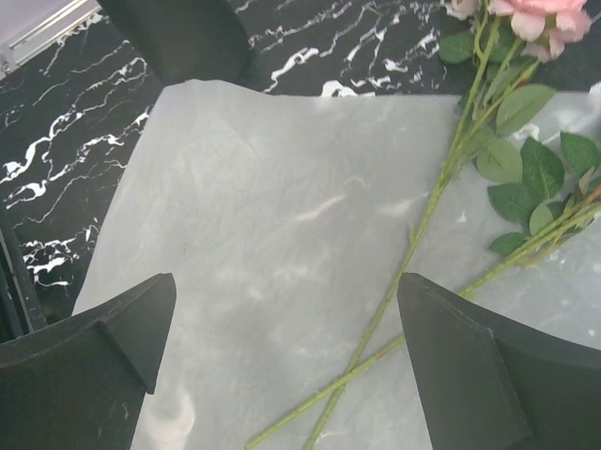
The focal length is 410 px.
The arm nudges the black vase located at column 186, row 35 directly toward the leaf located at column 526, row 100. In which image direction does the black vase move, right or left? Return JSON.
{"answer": "right"}

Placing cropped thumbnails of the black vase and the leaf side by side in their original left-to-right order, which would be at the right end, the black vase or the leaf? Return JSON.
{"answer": "the leaf"}

